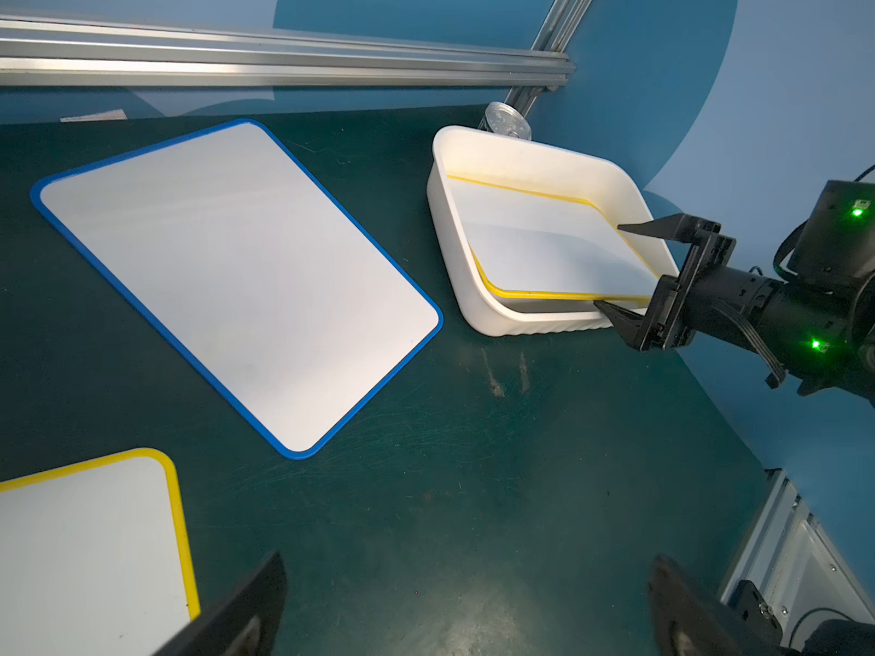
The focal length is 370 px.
Seen from the wrist camera, the blue-edged whiteboard seen at (206,224) sits off the gripper axis vertically, at 1.3 in up.
For the fingers to line up with the blue-edged whiteboard seen at (206,224), the hand should shift 9.2 in to the left.
The camera sees the blue-edged whiteboard seen at (206,224) at a depth of 13.0 in.
